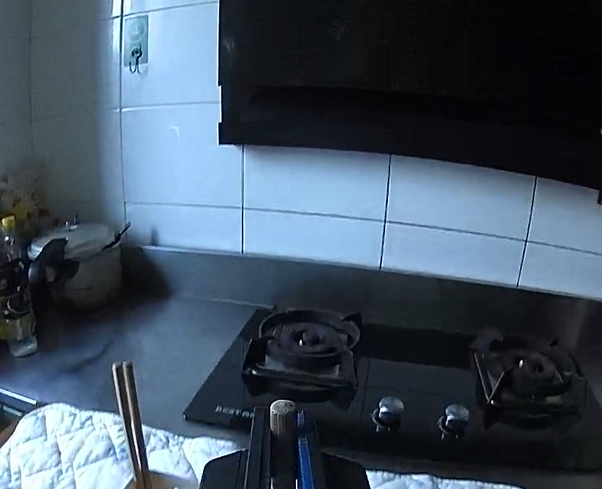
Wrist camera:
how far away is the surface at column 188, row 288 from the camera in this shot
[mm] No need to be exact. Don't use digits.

one thousand one hundred five millimetres

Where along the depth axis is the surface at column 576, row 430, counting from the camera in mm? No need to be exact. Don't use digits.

six hundred twenty-three millimetres

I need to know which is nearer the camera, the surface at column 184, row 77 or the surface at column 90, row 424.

the surface at column 90, row 424

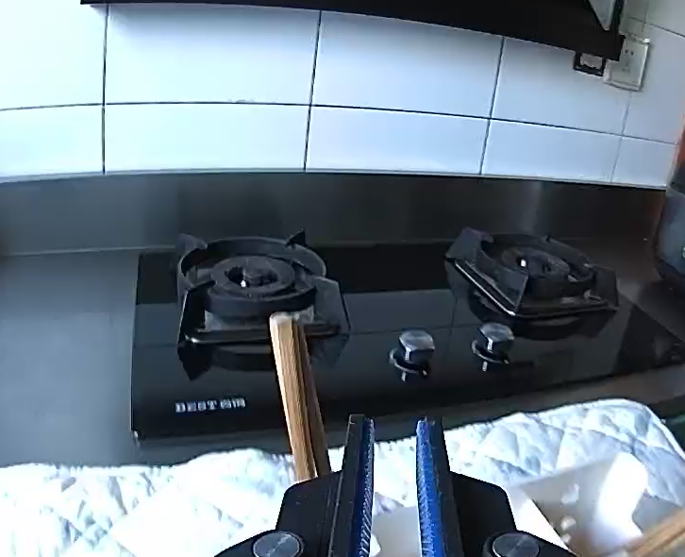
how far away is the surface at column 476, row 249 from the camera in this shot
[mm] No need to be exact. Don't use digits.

eight hundred seventy-nine millimetres

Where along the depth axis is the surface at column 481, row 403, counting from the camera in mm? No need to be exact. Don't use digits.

six hundred eleven millimetres

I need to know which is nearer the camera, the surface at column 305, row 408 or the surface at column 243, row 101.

the surface at column 305, row 408

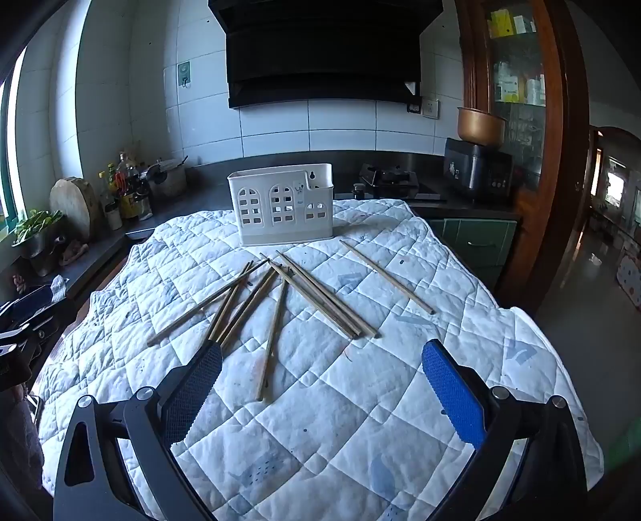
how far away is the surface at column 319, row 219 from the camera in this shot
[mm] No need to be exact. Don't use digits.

four hundred seventy millimetres

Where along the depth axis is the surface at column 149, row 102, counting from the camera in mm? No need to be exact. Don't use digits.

eight hundred thirty-two millimetres

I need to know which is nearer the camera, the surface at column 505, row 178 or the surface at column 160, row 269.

the surface at column 160, row 269

